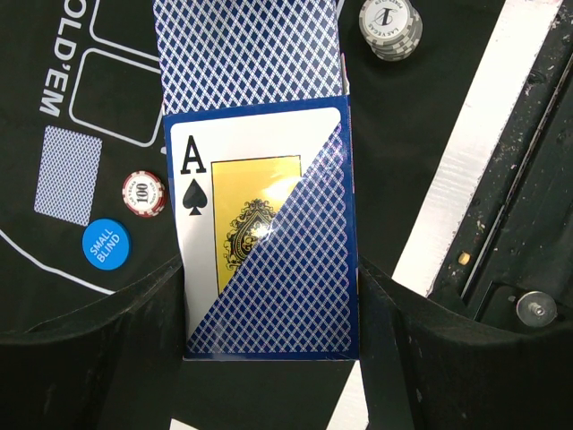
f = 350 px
What distance is pixel (x=457, y=266) from the camera at in centimetres? No need to be exact.
30cm
What's the range from the camera to pixel (x=134, y=396) in centimetres? No need to be exact.
9cm
How far away does pixel (x=362, y=208) sit from the point where this was shot in centimetres? No need to be exact.
31cm
Depth reading at pixel (x=168, y=282) in centimetres? No need to be exact.
11cm
